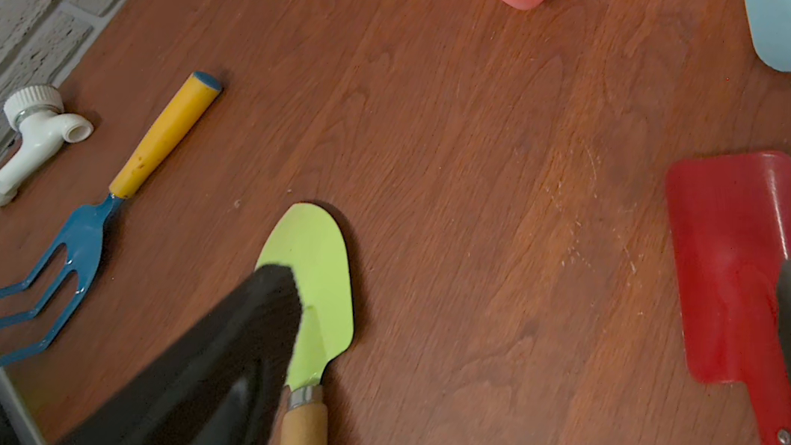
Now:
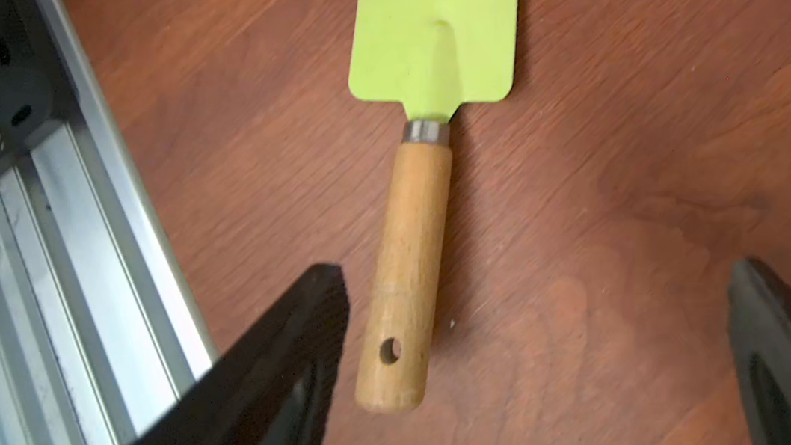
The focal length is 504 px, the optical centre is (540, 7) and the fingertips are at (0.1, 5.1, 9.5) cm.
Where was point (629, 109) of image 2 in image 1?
[437, 306]
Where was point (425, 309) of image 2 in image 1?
out of view
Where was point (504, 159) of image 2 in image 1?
[367, 390]
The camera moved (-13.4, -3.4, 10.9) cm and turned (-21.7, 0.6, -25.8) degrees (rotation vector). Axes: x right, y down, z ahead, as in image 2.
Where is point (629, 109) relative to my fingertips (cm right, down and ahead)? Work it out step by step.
Same point in image 1: (437, 306)
Lens distortion: small
Without the rotation = (437, 306) rotated by (21.7, -0.6, 25.8) degrees = (376, 28)
Parallax in x = 376 - 629 = -253 px
Pixels from centre = 376 - 540 = -164 px
Depth = (focal length * move right - pixels from centre * move ahead) / parallax = (504 * (-13.4) - (-164) * 10.9) / (-253) = (-6753.6 - (-1787.6)) / (-253) = -4966 / (-253) = 19.6 cm
Right of the camera ≈ 3.5 cm
Down from the camera ≈ 3.7 cm
Offset = (right, down, depth) - fingertips = (3.5, 3.7, 19.6) - (0.1, 5.1, 9.5) = (3.4, -1.4, 10.1) cm
Would the fingertips close on that exact spot? no
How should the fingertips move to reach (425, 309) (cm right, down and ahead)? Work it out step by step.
Same point in image 1: out of view, so can't triangulate
Estimated depth ≈ 17.4 cm
Right of the camera ≈ -4.0 cm
Down from the camera ≈ 9.7 cm
Offset = (right, down, depth) - fingertips = (-4.0, 9.7, 17.4) - (0.1, 5.1, 9.5) = (-4.1, 4.6, 7.9) cm
Would the fingertips close on that exact spot? no
